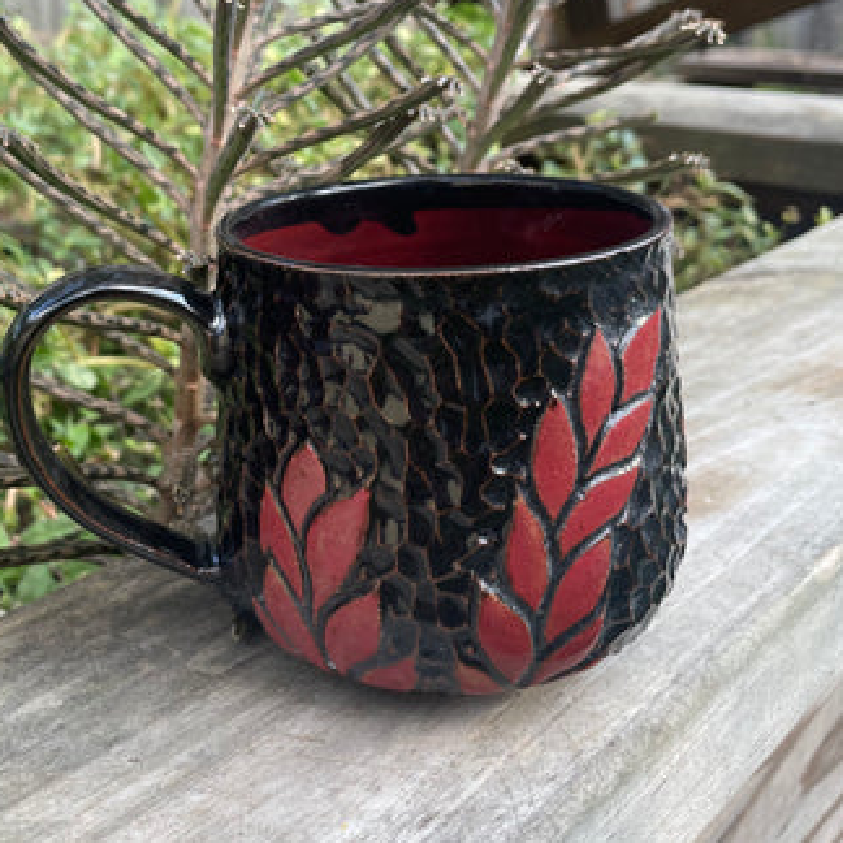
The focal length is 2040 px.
What depth does the camera see the ceramic mug near (417, 422) at? (in m) Answer in a sentence. From the viewpoint of this photo, the ceramic mug near (417, 422) is 0.341 m away.
How long would a straight line from the mug handle near (40, 443) to the ceramic mug near (417, 422) be? (in m) Answer in a sentence. The segment joining the mug handle near (40, 443) and the ceramic mug near (417, 422) has a length of 0.072 m.
Depth ordering question: the surface at (789, 448) in front of the mug handle near (40, 443) relative to the camera? no
is the mug rim near (435, 193) closer than 1 m to the camera yes
Is it more than 0.5 m from the camera to the surface at (526, 331)? no
please estimate depth for the surface at (196, 745)
(in m) Answer in a sentence. The image puts the surface at (196, 745) at a depth of 0.353 m.
